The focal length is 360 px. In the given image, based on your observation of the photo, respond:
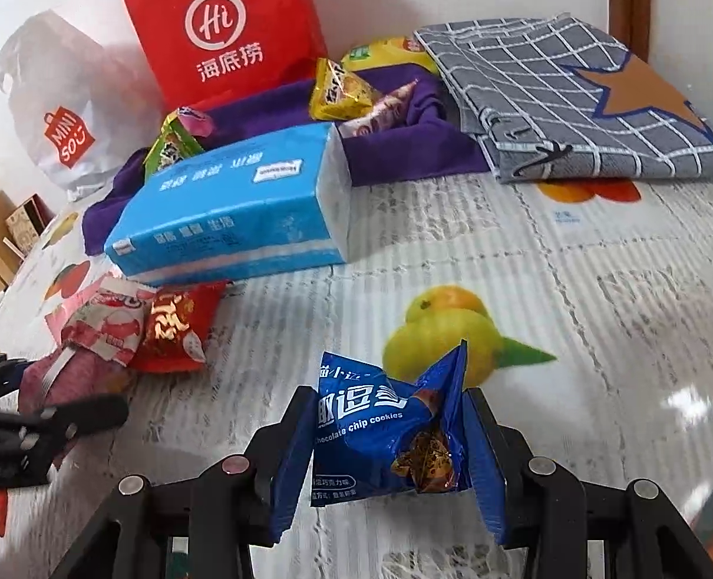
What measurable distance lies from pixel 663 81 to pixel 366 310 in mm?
397

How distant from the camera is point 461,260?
0.192 meters

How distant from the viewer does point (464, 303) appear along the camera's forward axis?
0.568 feet

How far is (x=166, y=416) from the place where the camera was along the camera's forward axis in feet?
0.536

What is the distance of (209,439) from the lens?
15.0cm

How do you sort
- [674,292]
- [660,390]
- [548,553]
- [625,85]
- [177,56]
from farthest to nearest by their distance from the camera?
[177,56] → [625,85] → [674,292] → [660,390] → [548,553]

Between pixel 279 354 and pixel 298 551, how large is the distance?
0.310 ft

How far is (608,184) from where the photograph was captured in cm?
20.9

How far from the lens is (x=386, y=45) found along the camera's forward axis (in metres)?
0.404

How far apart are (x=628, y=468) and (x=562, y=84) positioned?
13.96 inches

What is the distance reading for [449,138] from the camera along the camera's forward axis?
0.236m

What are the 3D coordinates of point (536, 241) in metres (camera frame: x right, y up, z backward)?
(0.103, 0.029, -0.189)

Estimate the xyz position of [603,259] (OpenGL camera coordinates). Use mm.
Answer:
(137, 18, -170)

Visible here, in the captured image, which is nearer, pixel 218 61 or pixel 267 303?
pixel 267 303

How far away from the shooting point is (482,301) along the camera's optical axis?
17.1cm

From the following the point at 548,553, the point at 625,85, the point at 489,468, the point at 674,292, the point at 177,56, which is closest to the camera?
the point at 548,553

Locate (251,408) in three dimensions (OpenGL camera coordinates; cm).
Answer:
(-4.9, -5.4, -15.7)

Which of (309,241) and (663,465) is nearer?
(663,465)

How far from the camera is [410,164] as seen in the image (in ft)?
0.803

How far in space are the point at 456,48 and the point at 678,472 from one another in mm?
400

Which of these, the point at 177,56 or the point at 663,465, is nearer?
the point at 663,465

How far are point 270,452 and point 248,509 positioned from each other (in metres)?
0.018

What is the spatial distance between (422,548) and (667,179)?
31.0 centimetres
